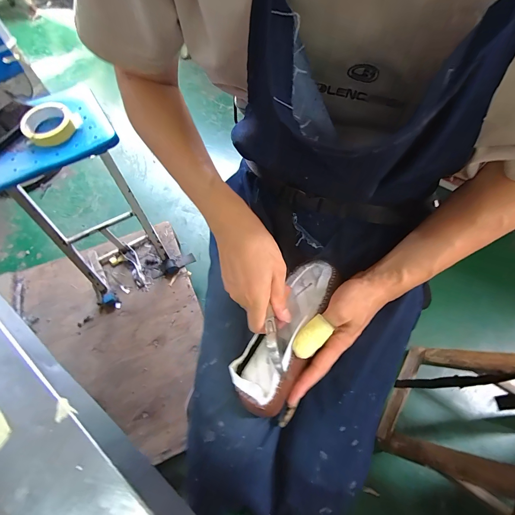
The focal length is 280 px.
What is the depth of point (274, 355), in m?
0.346
